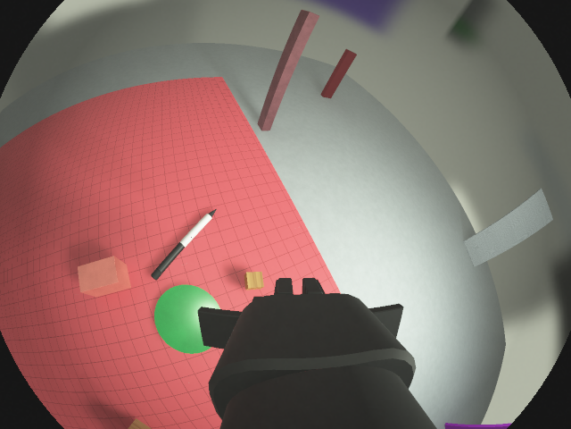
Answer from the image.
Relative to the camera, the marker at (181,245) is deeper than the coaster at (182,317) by 4.0 centimeters.
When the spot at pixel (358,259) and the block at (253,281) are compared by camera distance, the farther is the spot at pixel (358,259).
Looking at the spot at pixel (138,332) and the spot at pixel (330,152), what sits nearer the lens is the spot at pixel (138,332).
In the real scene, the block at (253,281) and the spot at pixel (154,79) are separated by 250.8 centimeters, point to point.
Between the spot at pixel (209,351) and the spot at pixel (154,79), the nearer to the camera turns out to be the spot at pixel (209,351).
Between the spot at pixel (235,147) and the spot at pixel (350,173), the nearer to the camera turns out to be the spot at pixel (235,147).
